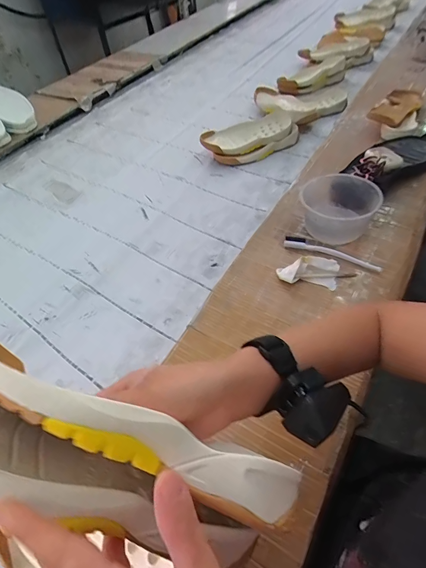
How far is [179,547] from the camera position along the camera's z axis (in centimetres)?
16.2

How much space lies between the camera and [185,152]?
981 millimetres

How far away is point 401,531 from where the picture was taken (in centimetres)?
24.7

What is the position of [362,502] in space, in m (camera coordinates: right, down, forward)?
(0.156, 0.228, 0.356)

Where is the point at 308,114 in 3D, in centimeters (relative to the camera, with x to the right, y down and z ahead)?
(28.4, -50.3, 101.6)

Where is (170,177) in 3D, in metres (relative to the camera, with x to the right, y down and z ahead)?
(-0.112, -0.282, 0.900)

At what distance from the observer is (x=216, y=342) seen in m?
0.52

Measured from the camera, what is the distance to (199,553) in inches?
6.42

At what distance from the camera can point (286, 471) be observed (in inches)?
8.20

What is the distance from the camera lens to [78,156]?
1028 millimetres

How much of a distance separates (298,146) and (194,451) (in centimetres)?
92.2

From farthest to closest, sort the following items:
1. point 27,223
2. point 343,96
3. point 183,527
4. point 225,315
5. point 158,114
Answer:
point 158,114
point 343,96
point 27,223
point 225,315
point 183,527

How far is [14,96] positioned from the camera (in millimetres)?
1110

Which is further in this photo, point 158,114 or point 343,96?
point 158,114

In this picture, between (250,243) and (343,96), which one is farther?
(343,96)

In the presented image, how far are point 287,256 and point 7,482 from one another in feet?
1.77

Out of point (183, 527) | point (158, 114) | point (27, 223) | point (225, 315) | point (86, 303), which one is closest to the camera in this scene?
point (183, 527)

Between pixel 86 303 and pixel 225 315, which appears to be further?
pixel 86 303

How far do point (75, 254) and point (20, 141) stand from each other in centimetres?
61.1

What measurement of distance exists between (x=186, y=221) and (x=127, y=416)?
2.067 ft

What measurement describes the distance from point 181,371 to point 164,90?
1.35m

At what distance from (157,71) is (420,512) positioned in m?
1.65

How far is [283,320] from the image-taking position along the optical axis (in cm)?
53.6
